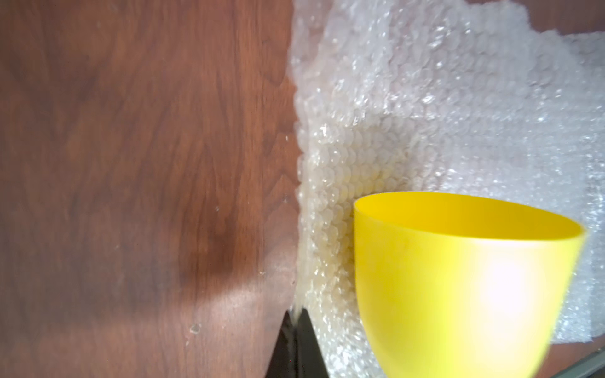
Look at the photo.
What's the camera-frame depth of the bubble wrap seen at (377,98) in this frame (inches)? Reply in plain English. I'd say 4.4 in.
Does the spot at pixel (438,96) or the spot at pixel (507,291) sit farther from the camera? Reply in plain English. The spot at pixel (438,96), it's more distant.
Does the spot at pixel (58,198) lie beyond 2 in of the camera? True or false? true
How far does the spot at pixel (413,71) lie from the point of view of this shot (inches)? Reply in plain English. Roughly 4.5 in from the viewpoint.
